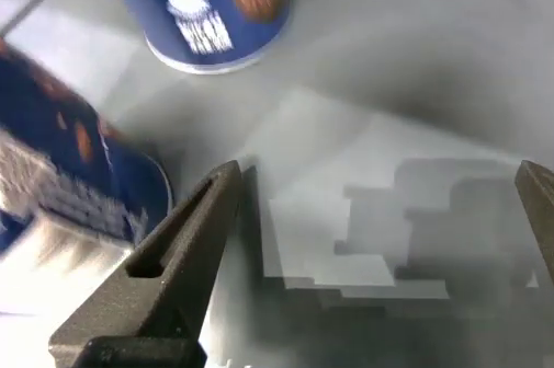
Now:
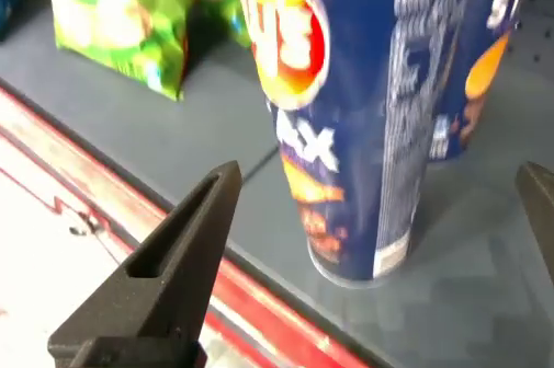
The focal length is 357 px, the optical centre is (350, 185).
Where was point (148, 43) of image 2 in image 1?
out of view
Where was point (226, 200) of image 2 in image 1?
on the gripper
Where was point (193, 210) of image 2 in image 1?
on the gripper
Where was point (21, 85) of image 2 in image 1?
out of view
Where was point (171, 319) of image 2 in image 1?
on the gripper
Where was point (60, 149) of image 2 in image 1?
out of view
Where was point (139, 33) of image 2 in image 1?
out of view
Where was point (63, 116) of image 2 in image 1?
out of view
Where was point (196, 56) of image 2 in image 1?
out of view
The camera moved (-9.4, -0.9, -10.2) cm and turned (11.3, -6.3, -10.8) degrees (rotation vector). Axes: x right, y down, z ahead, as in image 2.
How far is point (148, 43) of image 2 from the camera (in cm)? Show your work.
Same point in image 1: out of view, so can't triangulate
Depth ≈ 31.3 cm
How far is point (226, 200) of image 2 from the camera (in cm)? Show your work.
Same point in image 1: it moves with the camera, so can't triangulate
Depth ≈ 11.2 cm
